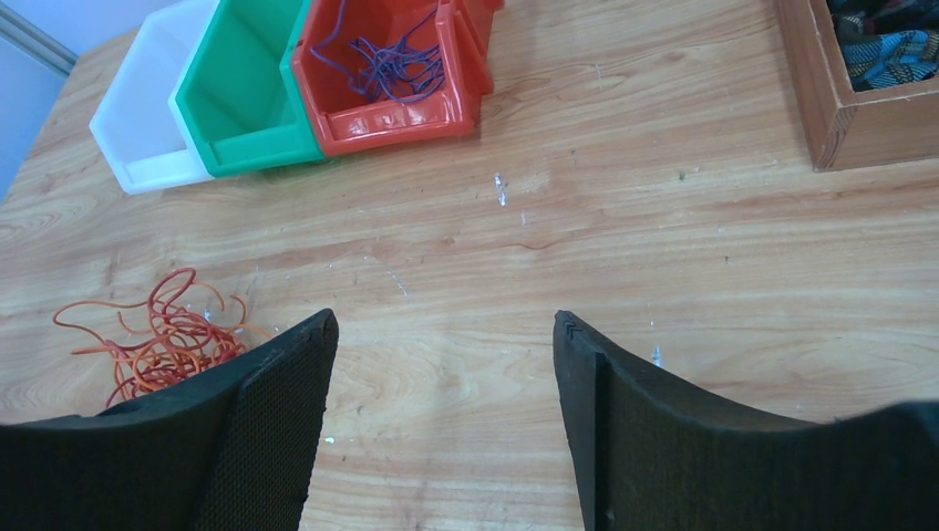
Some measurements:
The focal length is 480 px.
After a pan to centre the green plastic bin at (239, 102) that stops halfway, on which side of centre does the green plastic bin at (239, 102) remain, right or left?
left
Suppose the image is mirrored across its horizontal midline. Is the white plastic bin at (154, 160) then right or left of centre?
left
